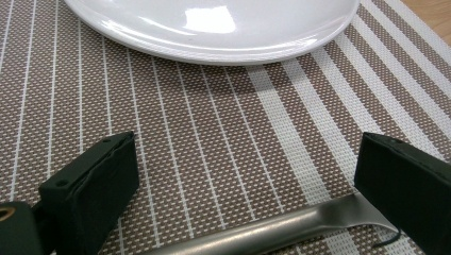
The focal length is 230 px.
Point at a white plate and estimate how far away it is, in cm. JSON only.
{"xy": [211, 32], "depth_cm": 14.3}
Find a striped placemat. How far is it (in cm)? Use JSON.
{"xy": [248, 131], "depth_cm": 11.4}
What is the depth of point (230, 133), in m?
0.11
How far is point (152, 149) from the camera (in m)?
0.10
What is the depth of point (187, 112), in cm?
11.6
